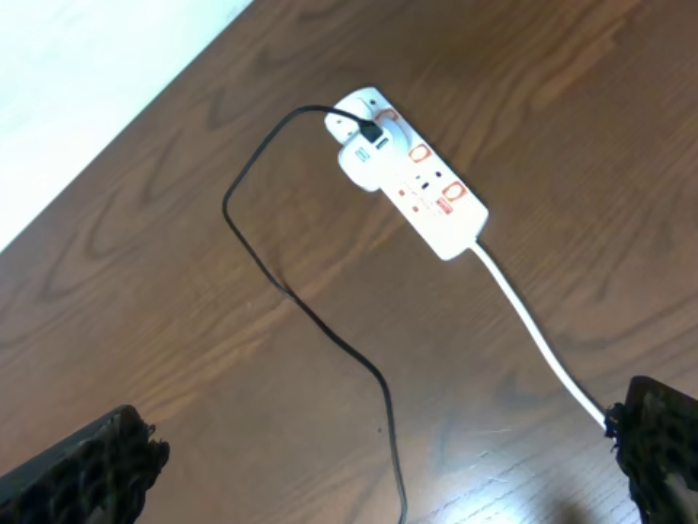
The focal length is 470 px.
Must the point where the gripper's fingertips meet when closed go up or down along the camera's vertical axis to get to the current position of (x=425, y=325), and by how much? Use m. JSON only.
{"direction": "down", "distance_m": 0.030}

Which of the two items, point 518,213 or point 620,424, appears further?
point 518,213

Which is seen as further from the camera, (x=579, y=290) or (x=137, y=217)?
(x=137, y=217)

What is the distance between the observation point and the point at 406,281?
1.605 feet

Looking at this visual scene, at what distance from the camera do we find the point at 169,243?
59.5 centimetres

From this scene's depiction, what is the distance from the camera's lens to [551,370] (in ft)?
1.422

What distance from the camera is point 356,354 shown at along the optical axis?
0.496 meters

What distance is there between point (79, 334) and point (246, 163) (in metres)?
0.318

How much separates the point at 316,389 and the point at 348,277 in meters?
0.125

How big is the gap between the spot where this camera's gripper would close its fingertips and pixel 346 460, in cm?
43.1

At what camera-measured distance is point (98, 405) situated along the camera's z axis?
23.84 inches

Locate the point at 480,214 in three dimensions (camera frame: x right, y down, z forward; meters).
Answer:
(0.128, -0.046, 0.454)

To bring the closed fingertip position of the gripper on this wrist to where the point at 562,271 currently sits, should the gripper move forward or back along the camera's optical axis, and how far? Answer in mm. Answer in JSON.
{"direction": "forward", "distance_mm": 345}

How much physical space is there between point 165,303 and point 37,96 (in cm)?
26.9

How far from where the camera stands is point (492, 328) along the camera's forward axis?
45.5 cm

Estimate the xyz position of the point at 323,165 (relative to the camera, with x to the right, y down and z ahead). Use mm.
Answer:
(-28, -110, 536)

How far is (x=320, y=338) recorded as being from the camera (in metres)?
0.514

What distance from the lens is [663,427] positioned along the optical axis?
7.9cm

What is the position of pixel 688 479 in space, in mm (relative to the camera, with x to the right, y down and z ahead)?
(55, 35, 73)

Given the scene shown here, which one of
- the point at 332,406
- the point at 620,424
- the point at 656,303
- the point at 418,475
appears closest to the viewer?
the point at 620,424

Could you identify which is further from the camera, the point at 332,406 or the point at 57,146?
the point at 57,146

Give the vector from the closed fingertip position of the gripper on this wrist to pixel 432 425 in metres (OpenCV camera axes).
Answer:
(0.080, 0.128, 0.370)

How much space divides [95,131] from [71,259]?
0.174 metres

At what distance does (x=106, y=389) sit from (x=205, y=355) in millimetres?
151

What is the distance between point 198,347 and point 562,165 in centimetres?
44.6

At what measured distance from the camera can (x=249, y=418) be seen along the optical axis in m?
0.532

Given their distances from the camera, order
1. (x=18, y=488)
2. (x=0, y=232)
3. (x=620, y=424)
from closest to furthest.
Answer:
(x=18, y=488)
(x=620, y=424)
(x=0, y=232)
